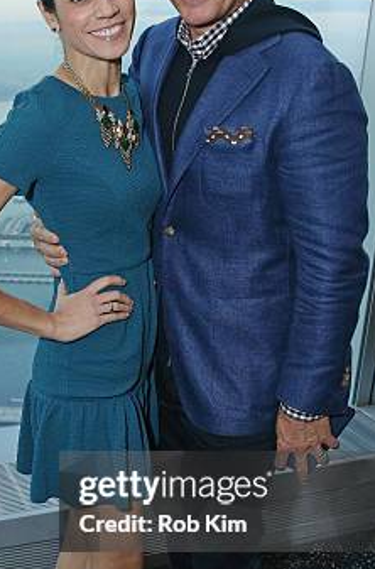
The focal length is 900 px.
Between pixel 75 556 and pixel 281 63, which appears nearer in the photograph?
pixel 281 63

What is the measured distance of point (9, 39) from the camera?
2176 mm

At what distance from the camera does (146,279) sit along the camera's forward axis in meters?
1.60

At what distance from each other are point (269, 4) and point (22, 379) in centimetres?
137

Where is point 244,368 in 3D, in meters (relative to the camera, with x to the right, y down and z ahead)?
(0.10, 0.15, 1.60)

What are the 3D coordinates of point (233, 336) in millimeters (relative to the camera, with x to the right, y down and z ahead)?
(82, 93, 1586)

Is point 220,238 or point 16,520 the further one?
point 16,520

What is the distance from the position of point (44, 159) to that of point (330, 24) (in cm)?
144

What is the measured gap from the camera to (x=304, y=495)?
8.40 ft

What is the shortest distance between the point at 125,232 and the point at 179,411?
0.41m

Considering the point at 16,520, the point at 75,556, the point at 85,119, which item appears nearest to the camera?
the point at 85,119

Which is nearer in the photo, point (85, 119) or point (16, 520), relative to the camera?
point (85, 119)

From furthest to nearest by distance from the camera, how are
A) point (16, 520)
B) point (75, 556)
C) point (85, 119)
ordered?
point (16, 520), point (75, 556), point (85, 119)

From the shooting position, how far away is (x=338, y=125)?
1429 mm

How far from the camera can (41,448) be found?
1.61 meters

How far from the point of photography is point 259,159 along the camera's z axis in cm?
146

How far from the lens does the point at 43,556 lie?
225cm

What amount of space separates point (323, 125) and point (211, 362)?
0.46 metres

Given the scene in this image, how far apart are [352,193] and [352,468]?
1391mm

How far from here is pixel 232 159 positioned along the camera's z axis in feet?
4.82

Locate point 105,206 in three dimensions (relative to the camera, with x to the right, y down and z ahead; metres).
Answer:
(-0.13, -0.13, 1.47)

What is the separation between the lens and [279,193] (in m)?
1.49

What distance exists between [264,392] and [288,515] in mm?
1044
